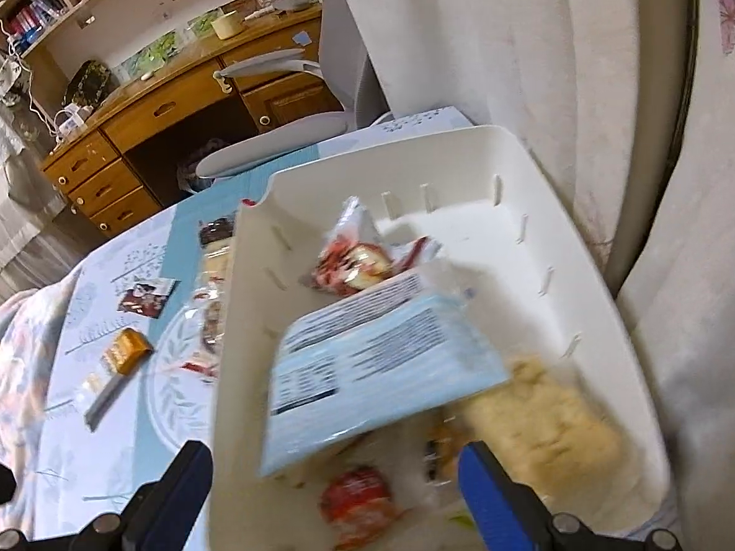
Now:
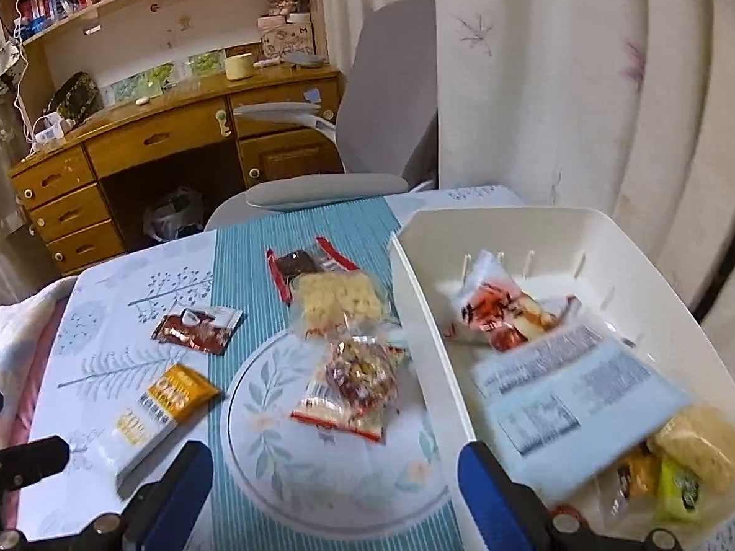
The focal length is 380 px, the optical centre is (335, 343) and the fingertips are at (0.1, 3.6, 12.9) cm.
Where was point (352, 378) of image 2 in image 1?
[212, 336]
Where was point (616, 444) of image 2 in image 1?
[362, 418]
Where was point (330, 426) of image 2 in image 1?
[207, 373]
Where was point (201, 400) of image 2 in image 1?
[135, 356]
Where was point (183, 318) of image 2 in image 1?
[135, 291]
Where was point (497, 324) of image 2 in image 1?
[333, 276]
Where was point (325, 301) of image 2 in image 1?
[218, 266]
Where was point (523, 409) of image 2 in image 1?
[299, 370]
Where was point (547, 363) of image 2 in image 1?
[347, 320]
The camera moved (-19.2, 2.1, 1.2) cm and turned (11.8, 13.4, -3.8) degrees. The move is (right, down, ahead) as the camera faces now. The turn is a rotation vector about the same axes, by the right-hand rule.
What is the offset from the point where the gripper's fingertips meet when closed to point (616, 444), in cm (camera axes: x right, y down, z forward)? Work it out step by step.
In image 1: (362, 418)
Lens distortion: too large to triangulate
Estimated depth: about 16.4 cm
Right of the camera: about 15.6 cm
Down from the camera: about 5.6 cm
Offset = (right, down, depth) - fingertips = (15.6, 5.6, 16.4) - (0.1, 3.6, 12.9) = (15.5, 2.0, 3.5) cm
Between the fingers? no
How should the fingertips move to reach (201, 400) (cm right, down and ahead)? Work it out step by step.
In image 1: (135, 356)
Lens distortion: too large to triangulate
Estimated depth: about 29.1 cm
Right of the camera: about -10.9 cm
Down from the camera: about 4.6 cm
Offset = (right, down, depth) - fingertips = (-10.9, 4.6, 29.1) - (0.1, 3.6, 12.9) = (-11.0, 1.0, 16.2) cm
Between the fingers? no
